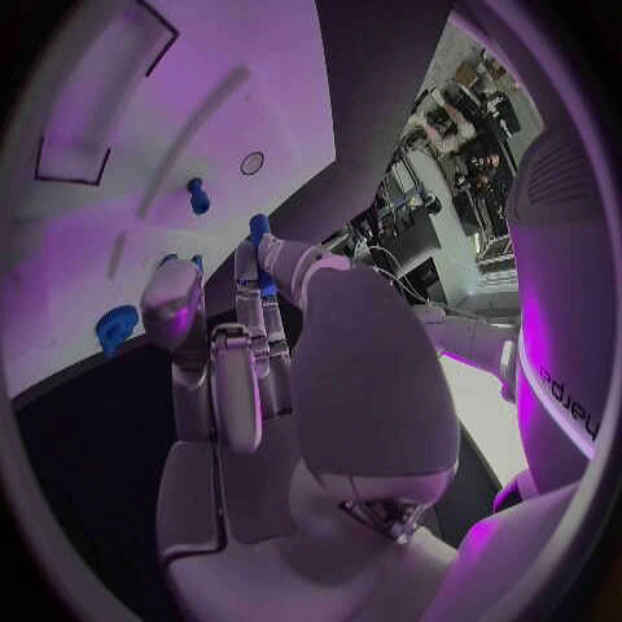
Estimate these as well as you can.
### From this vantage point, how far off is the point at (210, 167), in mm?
The z-distance from the camera to the point at (210, 167) is 100 millimetres.

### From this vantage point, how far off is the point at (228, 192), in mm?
The z-distance from the camera to the point at (228, 192) is 137 millimetres.

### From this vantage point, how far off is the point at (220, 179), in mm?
The z-distance from the camera to the point at (220, 179) is 117 millimetres.

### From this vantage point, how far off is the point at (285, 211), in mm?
The z-distance from the camera to the point at (285, 211) is 256 millimetres.

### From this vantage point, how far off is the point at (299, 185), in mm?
The z-distance from the camera to the point at (299, 185) is 212 millimetres.

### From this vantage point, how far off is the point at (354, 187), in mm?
The z-distance from the camera to the point at (354, 187) is 331 millimetres.

